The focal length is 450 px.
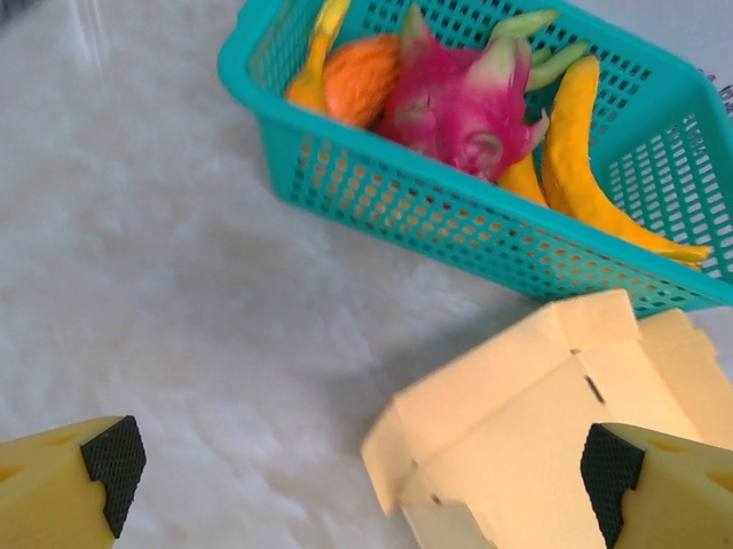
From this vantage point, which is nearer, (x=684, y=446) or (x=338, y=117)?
(x=684, y=446)

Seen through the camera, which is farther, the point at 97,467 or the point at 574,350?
the point at 574,350

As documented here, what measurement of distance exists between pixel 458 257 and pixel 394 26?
222 millimetres

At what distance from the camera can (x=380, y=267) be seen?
313 mm

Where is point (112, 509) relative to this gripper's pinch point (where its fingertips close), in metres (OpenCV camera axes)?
(-0.048, 0.010, -0.009)

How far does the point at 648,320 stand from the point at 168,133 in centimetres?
35.5

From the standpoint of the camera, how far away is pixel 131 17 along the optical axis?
0.363 meters

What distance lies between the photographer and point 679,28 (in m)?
0.369

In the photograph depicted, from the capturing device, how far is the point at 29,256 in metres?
0.245

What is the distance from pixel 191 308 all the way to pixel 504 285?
0.215 m

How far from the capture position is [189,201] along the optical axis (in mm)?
293

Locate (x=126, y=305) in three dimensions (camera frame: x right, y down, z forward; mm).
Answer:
(-129, 15, 248)

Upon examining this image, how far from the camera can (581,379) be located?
0.987ft

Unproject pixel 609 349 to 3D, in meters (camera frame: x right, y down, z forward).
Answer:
(0.174, 0.049, 0.310)

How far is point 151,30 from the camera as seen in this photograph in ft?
1.192

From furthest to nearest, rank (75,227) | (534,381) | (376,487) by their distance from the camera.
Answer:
(534,381), (75,227), (376,487)

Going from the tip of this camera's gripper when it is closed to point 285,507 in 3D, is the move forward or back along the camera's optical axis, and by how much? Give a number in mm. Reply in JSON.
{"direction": "forward", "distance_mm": 129}

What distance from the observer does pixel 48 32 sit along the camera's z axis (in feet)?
1.082

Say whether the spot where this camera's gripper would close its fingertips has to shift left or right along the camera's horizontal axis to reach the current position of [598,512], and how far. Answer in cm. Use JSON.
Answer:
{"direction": "right", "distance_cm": 4.7}

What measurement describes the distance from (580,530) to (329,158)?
10.17 inches

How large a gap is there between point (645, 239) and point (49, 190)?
0.376m

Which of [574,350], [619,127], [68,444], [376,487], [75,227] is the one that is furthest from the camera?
[619,127]

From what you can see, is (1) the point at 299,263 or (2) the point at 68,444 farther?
(1) the point at 299,263

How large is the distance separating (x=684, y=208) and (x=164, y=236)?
0.375 metres

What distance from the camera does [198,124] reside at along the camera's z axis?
328mm

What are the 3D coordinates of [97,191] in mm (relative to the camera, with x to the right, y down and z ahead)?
(-162, -54, 277)

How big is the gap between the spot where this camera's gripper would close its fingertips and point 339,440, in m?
0.162
